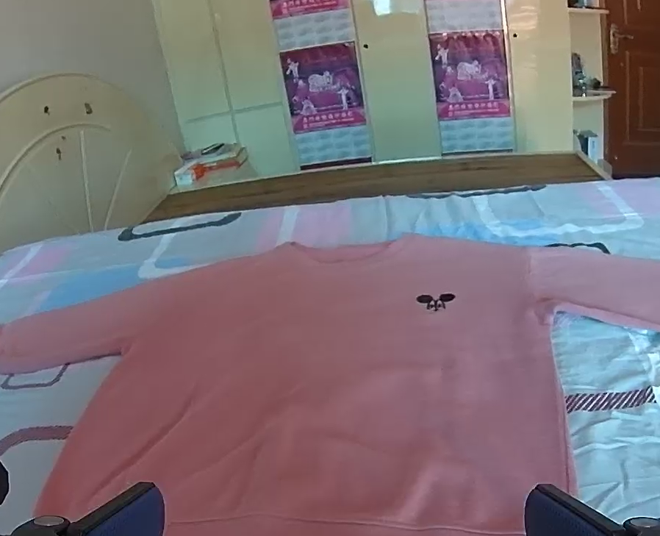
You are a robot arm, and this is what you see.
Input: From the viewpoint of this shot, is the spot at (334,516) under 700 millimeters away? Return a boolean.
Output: true
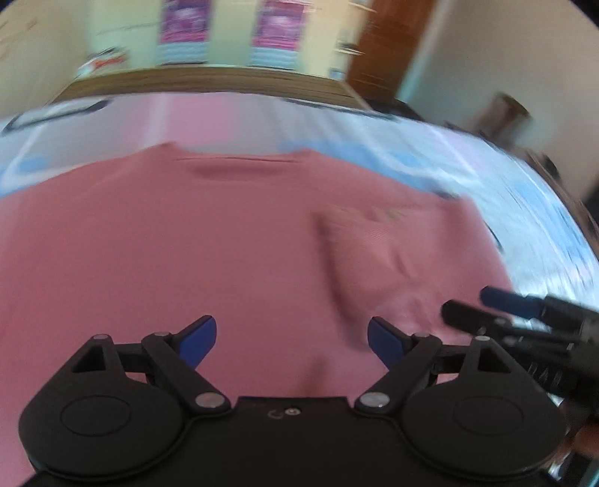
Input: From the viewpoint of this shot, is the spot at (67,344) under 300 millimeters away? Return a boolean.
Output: true
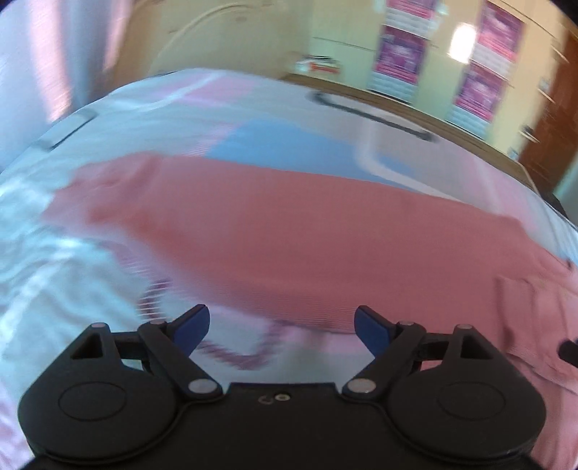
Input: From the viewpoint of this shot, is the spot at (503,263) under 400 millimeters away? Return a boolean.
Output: true
